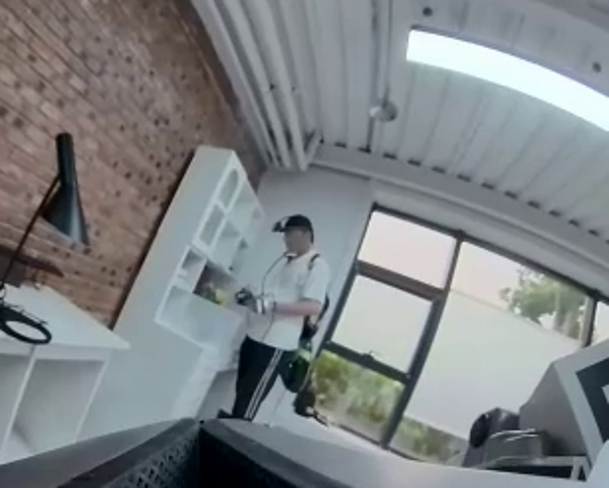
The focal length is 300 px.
[INFO] nearer to lens (the lamp located at 60,189 / the surface at 139,314): lamp located at 60,189
[INFO] the surface at 415,435 farther than the surface at 320,286 by (metres): 0.6
[INFO] farther from lens, the surface at 373,338 or the surface at 175,336: surface at 373,338
[INFO] the surface at 290,157 camera depth (metres): 2.8
[INFO] the surface at 233,237 distance to camera (metres): 2.3
[INFO] d(the surface at 415,435, the lamp located at 60,189) (metres): 3.1
